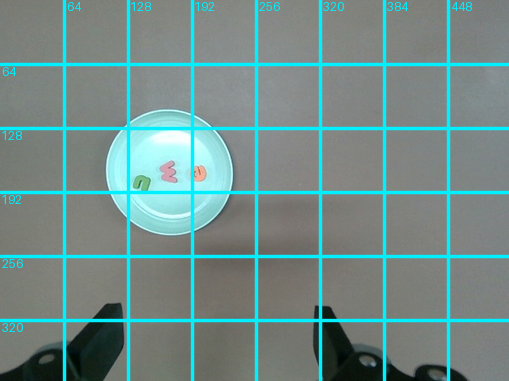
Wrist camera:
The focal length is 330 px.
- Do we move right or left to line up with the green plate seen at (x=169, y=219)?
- left
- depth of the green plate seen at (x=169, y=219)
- 53.4 cm
